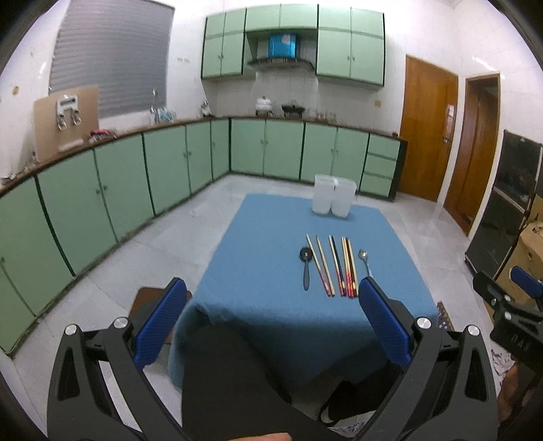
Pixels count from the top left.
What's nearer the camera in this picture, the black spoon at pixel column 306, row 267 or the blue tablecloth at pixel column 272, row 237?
The black spoon.
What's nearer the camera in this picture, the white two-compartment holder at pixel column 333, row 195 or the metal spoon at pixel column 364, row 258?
The metal spoon.
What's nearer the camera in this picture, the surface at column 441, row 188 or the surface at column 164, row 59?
The surface at column 164, row 59.
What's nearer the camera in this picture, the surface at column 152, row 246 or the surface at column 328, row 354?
The surface at column 328, row 354.
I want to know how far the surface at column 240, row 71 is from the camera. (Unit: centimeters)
207 centimeters.
